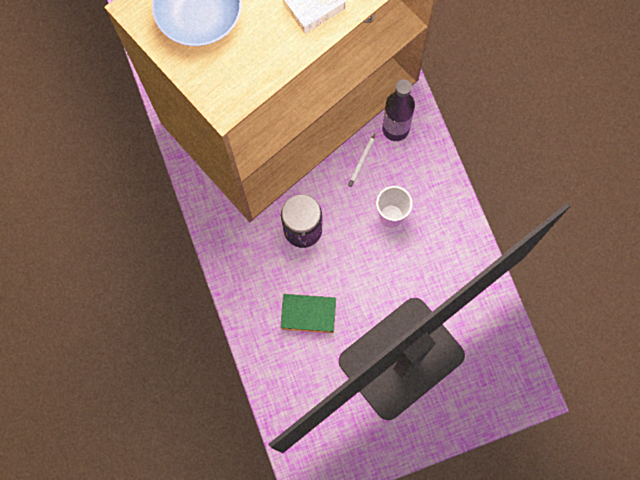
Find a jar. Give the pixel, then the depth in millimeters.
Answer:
(302, 221), 1896 millimeters

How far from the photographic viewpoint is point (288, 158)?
6.759ft

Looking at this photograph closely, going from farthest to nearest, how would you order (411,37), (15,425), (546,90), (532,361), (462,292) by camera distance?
(546,90)
(15,425)
(532,361)
(411,37)
(462,292)

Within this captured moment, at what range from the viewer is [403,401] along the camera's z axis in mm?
1935

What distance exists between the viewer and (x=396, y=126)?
6.523 feet

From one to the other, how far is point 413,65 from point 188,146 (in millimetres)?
505

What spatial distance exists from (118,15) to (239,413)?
1.48 m

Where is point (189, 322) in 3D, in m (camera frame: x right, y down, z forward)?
(-0.383, 0.242, 2.831)

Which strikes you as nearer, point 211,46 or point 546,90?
point 211,46

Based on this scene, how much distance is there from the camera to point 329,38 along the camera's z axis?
155.5 centimetres

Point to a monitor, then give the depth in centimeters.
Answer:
(426,373), 194.8 centimeters

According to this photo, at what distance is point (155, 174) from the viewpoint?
294.0 centimetres

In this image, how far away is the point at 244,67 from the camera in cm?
154.5

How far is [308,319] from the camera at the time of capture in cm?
195.8

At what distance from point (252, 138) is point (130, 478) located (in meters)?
1.33

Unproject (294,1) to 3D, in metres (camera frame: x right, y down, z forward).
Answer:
(-0.041, -0.381, 1.540)

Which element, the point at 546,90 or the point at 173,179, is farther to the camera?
the point at 546,90

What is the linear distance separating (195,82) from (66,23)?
1697 millimetres

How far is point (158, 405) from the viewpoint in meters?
2.77
